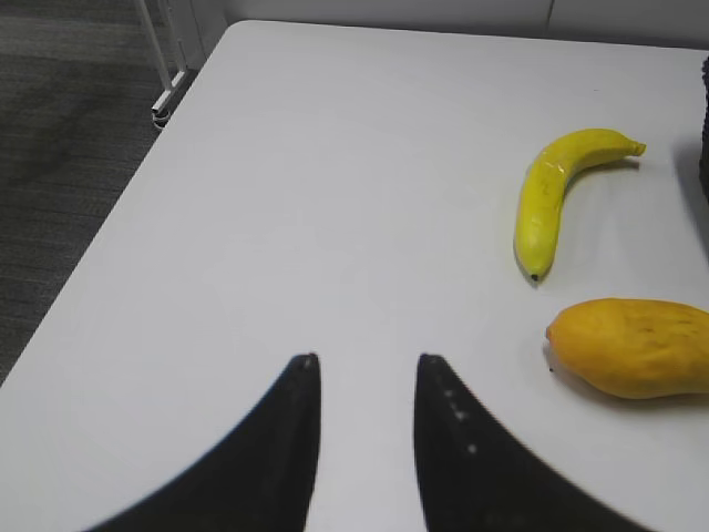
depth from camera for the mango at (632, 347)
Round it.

30 cm

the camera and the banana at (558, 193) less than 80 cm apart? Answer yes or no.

yes

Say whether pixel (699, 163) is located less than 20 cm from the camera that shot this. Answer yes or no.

no

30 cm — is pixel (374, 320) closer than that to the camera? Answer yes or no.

no

